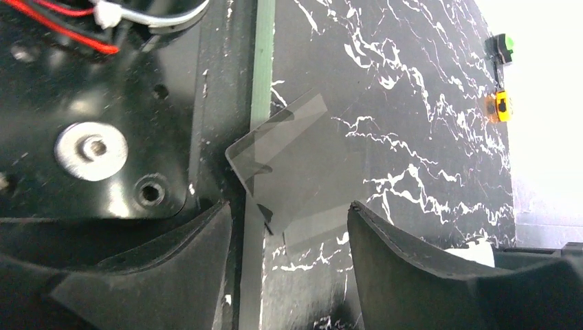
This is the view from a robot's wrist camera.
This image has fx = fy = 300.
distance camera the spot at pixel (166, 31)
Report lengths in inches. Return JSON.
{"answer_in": 4.6}
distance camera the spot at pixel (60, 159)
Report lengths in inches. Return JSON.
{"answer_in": 3.7}
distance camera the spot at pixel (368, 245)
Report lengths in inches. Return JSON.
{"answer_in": 4.1}
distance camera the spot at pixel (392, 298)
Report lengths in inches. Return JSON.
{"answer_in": 3.2}
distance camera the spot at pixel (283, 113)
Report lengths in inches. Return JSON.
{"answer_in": 6.8}
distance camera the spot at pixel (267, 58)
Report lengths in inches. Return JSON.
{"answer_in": 6.7}
